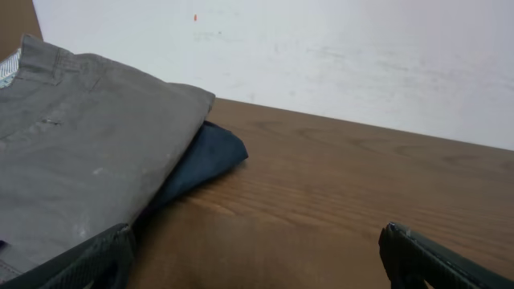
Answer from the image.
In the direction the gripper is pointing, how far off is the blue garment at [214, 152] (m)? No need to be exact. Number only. 0.23
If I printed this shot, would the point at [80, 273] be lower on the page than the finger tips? yes
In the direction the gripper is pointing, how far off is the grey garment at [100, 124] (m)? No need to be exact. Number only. 0.16
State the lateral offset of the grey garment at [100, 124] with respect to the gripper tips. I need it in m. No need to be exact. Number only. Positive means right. -0.15
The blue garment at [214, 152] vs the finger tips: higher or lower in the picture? higher
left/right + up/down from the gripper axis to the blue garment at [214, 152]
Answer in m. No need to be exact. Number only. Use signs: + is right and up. (-0.06, -0.09)
